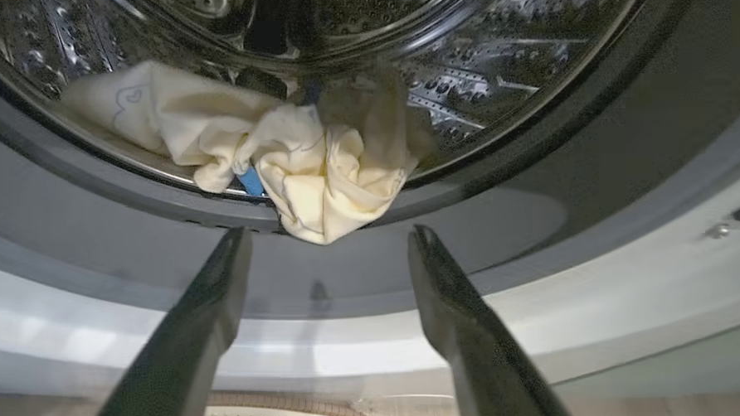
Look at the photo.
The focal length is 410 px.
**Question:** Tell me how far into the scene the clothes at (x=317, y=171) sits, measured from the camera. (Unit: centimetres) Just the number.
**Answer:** 21.5

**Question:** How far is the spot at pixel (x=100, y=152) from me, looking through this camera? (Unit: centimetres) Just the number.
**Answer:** 22.9

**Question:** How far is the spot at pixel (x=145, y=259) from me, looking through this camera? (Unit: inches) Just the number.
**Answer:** 9.1

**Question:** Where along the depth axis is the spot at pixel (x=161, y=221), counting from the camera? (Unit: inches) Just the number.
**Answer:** 9.7

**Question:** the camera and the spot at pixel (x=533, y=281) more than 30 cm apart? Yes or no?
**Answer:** no

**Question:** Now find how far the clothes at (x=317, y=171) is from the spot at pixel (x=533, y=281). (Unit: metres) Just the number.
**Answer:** 0.119

